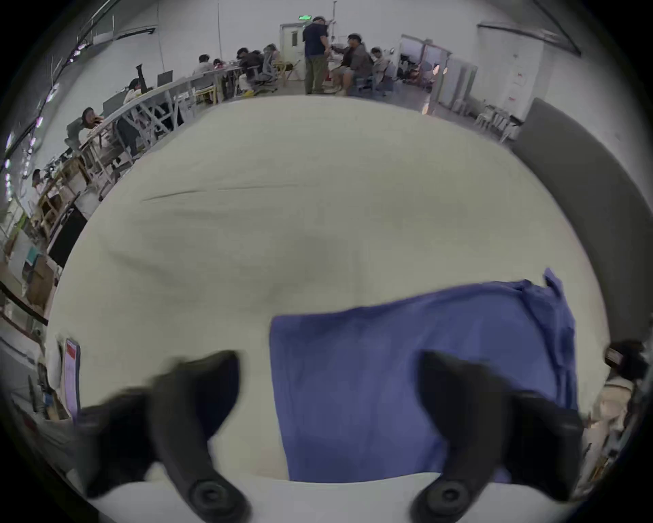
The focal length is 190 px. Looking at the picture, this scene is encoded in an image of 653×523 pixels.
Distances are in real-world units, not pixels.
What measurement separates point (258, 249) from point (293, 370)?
15.8 centimetres

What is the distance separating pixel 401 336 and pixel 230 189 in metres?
0.363

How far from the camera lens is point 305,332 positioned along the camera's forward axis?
19.1 cm

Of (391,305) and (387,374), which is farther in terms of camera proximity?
(391,305)

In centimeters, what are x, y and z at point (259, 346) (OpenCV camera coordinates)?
(-7.0, 8.8, 18.2)

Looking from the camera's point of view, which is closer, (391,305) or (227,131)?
(391,305)

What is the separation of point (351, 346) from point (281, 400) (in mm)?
90

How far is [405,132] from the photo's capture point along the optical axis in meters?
0.534

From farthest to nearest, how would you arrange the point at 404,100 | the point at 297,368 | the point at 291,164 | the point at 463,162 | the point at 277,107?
the point at 404,100
the point at 277,107
the point at 463,162
the point at 291,164
the point at 297,368

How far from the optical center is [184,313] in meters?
0.192

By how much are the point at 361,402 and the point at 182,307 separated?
0.232 meters

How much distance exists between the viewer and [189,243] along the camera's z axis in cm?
24.7

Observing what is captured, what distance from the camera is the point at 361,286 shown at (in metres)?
0.227

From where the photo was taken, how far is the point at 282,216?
0.282 metres

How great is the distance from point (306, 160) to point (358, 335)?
0.355 metres

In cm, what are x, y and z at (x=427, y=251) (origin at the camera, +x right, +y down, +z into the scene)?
(14.7, -1.6, 26.1)

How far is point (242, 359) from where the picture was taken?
17.3cm

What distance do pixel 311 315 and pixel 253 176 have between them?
0.954 feet

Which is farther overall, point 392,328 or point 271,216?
point 271,216

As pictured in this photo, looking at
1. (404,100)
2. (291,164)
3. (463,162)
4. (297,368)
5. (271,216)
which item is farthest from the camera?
(404,100)

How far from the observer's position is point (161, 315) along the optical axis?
0.186 m

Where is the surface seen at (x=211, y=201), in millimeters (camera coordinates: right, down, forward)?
(-208, -110, 299)

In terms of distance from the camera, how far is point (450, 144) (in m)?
0.549
